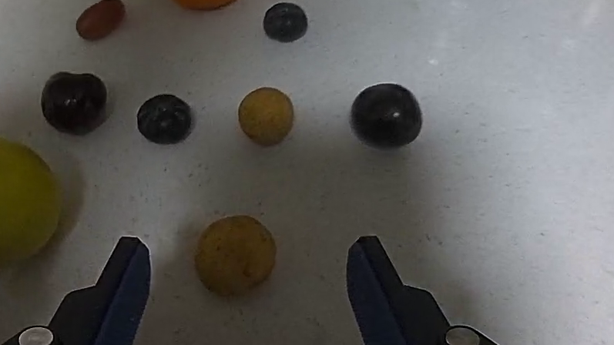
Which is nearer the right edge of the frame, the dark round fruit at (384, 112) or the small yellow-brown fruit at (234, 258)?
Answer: the dark round fruit
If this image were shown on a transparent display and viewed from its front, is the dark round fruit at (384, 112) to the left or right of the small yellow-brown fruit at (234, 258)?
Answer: right
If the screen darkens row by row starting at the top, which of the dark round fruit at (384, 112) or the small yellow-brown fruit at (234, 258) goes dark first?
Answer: the dark round fruit
